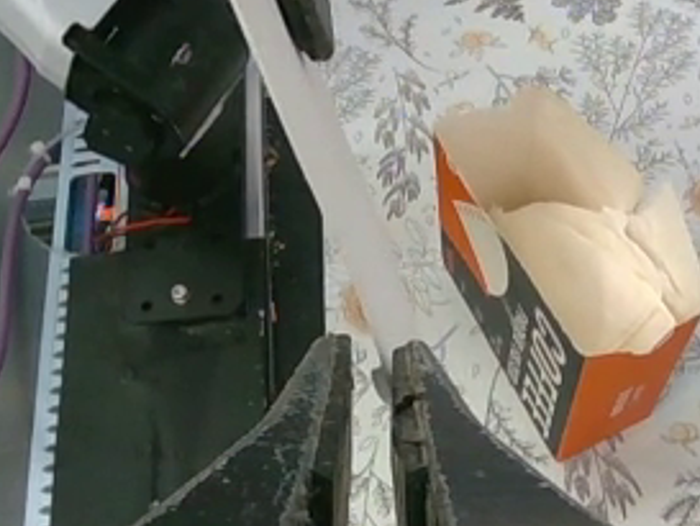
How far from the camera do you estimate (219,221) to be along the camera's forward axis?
23.01 inches

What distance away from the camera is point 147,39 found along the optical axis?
485 millimetres

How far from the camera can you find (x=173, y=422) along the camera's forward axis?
1.769ft

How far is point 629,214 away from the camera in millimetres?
452

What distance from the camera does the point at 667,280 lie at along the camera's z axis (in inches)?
16.76

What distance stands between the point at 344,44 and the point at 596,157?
0.819ft

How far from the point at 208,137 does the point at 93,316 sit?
0.396ft

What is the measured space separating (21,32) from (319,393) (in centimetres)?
41.6

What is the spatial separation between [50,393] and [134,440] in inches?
2.28

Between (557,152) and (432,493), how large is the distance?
0.405 metres

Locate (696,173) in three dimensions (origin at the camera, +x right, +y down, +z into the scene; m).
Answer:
(0.202, -0.052, 0.578)

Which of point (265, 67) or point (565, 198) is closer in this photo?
point (265, 67)

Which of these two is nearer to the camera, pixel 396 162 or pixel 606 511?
pixel 606 511

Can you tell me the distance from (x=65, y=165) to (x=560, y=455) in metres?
0.348

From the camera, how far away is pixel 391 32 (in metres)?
0.655

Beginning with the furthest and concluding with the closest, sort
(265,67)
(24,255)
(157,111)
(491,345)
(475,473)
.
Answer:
(24,255)
(491,345)
(157,111)
(265,67)
(475,473)

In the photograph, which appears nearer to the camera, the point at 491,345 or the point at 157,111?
the point at 157,111

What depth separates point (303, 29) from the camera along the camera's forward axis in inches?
6.74

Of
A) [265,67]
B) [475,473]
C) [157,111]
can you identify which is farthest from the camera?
[157,111]

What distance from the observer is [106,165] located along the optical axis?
0.628 metres

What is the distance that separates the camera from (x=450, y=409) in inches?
4.46

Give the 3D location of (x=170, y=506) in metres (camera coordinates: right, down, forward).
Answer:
(-0.016, 0.022, 0.090)

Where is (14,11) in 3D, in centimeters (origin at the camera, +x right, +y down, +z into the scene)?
(-15.8, -11.9, 47.6)
